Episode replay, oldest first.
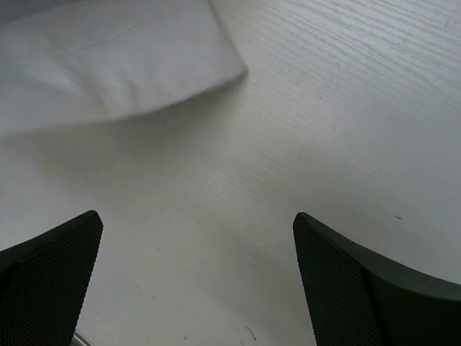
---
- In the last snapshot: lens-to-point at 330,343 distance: 108 mm
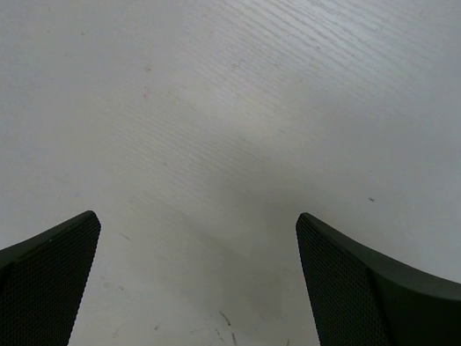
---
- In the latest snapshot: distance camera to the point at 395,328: 73 mm
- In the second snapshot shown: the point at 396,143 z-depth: 255 mm
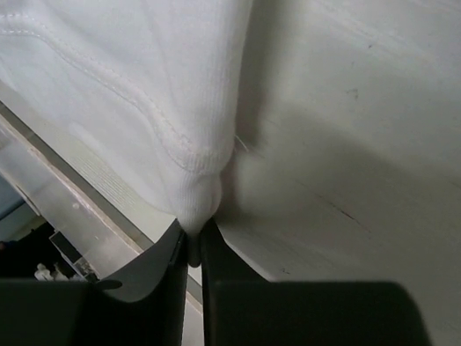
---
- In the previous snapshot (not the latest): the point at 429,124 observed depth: 249 mm
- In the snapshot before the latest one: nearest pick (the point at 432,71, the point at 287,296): The point at 432,71
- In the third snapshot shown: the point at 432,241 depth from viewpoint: 75 mm
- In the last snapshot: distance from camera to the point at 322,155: 81 mm
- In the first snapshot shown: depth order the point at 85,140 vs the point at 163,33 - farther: The point at 85,140
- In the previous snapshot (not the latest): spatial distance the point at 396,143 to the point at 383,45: 69 mm
